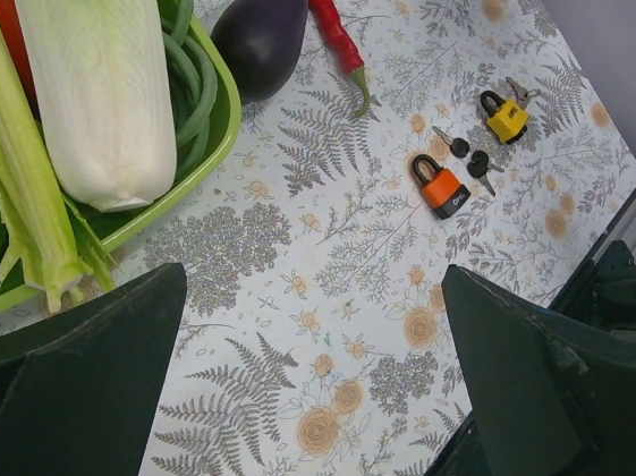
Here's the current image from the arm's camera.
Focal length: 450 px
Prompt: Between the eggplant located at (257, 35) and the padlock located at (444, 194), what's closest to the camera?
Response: the eggplant

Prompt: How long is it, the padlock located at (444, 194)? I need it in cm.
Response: around 7.2cm

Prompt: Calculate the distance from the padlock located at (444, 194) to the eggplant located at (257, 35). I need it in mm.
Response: around 252mm

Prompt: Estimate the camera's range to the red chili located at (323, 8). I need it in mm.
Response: around 463mm

